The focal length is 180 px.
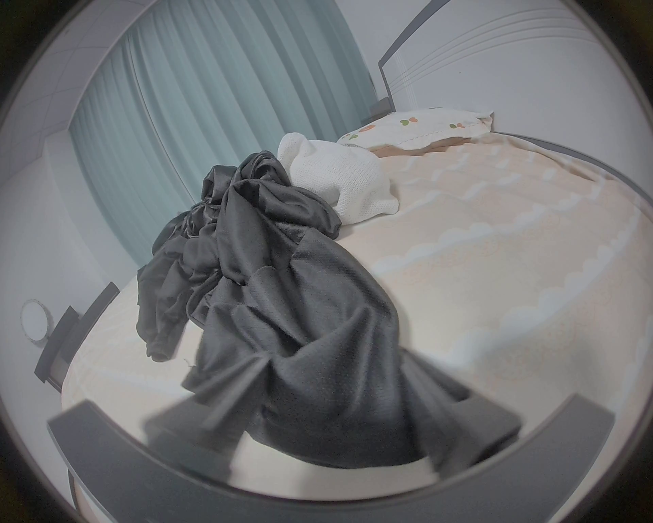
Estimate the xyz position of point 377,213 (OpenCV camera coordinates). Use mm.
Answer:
(60, -56, 195)

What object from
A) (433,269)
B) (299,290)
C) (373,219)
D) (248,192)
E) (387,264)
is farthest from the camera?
(373,219)

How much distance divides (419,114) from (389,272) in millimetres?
502

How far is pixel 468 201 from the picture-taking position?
15.3 centimetres

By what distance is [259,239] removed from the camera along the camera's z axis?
0.468ft

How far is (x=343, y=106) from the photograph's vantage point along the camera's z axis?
1.03 metres

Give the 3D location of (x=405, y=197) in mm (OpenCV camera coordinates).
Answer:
(102, -81, 206)

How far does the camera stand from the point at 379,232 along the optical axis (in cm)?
17.4

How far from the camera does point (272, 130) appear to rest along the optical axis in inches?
42.21

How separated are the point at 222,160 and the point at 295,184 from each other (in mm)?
1444

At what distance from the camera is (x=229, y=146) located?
1.11 meters

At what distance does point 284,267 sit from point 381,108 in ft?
3.98

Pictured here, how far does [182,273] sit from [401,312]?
0.26 m

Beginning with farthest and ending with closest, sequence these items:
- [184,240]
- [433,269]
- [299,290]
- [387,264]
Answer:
[184,240]
[299,290]
[387,264]
[433,269]

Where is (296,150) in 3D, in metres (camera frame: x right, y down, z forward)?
(-0.036, -0.135, 0.191)

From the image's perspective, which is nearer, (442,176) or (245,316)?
(245,316)

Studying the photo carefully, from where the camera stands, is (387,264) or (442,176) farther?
(442,176)

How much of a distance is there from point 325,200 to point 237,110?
1.44 meters

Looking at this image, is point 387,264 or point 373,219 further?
point 373,219

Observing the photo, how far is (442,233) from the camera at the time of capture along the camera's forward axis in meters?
0.13

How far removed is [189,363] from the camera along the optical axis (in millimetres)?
126

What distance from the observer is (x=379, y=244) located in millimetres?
158

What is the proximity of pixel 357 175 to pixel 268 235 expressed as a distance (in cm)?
11.1
